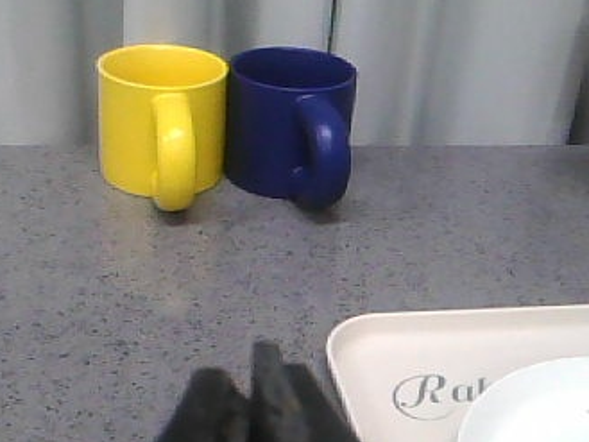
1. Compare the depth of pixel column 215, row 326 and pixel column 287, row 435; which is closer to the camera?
Pixel column 287, row 435
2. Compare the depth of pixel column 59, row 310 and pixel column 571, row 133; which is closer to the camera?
Pixel column 59, row 310
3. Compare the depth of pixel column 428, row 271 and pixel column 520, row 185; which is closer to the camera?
Pixel column 428, row 271
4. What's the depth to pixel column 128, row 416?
0.400 meters
